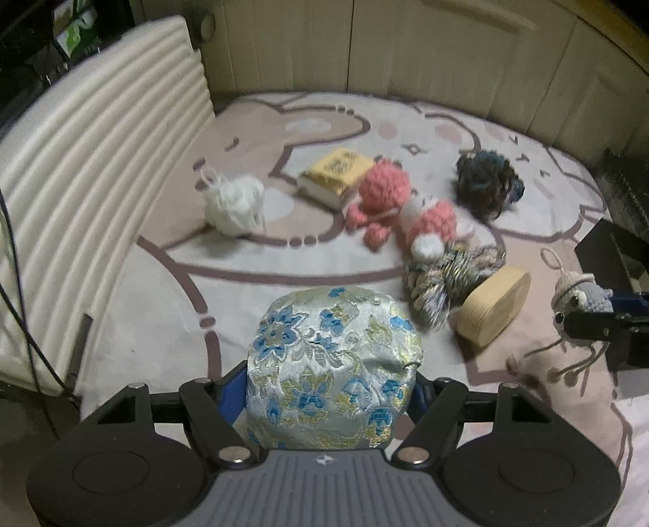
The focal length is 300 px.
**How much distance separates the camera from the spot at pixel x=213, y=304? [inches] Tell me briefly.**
It's roughly 10.1 in from the lens.

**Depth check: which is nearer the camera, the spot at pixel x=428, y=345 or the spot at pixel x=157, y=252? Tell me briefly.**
The spot at pixel x=428, y=345, I think.

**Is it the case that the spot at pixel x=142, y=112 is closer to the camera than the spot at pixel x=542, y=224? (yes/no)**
Yes.

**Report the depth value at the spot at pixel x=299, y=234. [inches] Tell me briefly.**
Roughly 11.5 in.

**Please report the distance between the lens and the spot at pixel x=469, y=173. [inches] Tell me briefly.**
Somewhere near 11.6 in.

